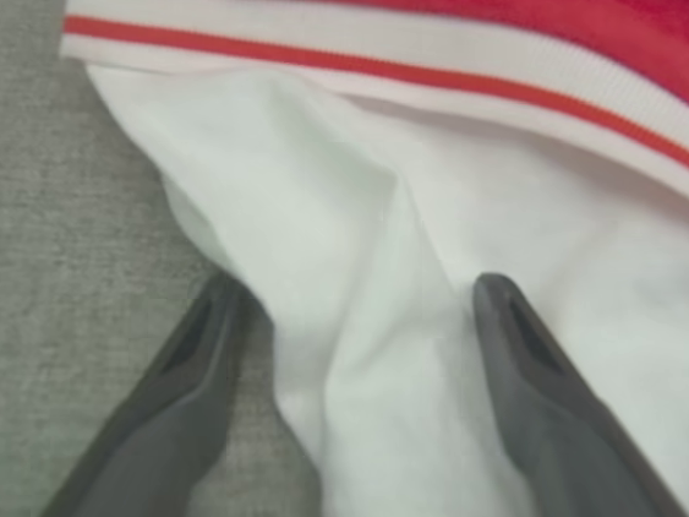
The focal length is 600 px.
The distance from the camera to the surface at column 184, row 32 comes out to 0.112 m.
Depth-wise, of the surface at column 148, row 292 and the surface at column 648, row 511, the nearer is the surface at column 648, row 511.
The range from the camera to the surface at column 476, row 458 is 0.084 m.
